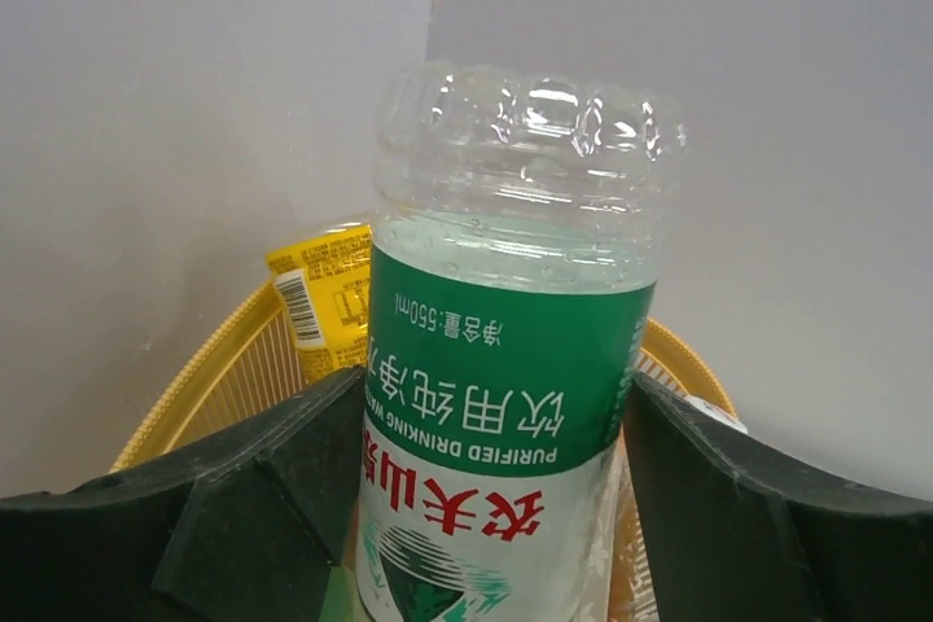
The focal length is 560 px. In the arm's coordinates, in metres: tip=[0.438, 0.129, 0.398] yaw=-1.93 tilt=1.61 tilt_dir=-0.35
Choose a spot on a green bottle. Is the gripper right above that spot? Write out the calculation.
Green bottle: pixel (507, 350)
Going straight down, the gripper lands at: (495, 379)
Offset right in the picture ≈ -0.007 m, ignoring height (the point only appears right of the landing spot because of the viewpoint)
Offset up in the picture ≈ -0.020 m, ignoring height (the point only appears above the landing spot because of the viewpoint)
Picture right, in the arm's axes = (cos(yaw), sin(yaw)) = (cos(-1.93), sin(-1.93)) = (-0.352, -0.936)
Picture up, in the arm's axes = (-sin(yaw), cos(yaw)) = (0.936, -0.352)
Move = offset right × picture right + offset up × picture up = -0.007 × (-0.352, -0.936) + (-0.020) × (0.936, -0.352) = (-0.016, 0.014) m
New position = tip + move = (0.438, 0.129) + (-0.016, 0.014) = (0.422, 0.143) m
Distance to move = √((-0.016)² + 0.014²) = 0.021 m
Lined up (within 0.02 m)? 0.021 ≥ 0.02, so no
